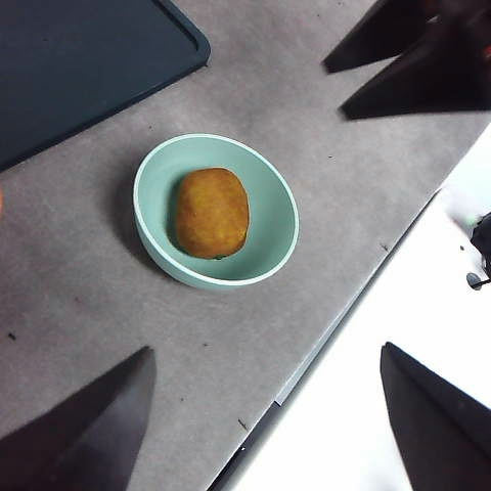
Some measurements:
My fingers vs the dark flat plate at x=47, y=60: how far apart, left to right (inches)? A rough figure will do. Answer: 7 in to the left to line up with the dark flat plate at x=47, y=60.
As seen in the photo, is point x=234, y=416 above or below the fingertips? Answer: Point x=234, y=416 appears below the fingertips in the photo.
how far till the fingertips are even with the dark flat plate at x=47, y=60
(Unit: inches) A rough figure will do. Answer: 12 in along the approach axis.
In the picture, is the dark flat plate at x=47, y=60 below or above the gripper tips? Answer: In the picture, the dark flat plate at x=47, y=60 is above the gripper tips.
